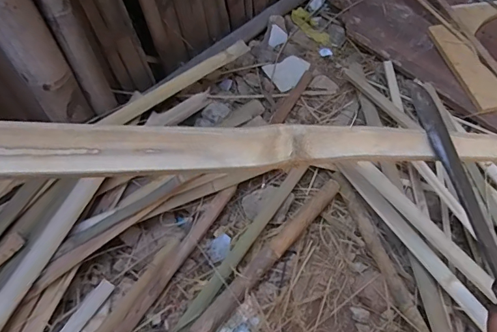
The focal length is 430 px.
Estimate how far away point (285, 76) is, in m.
1.109
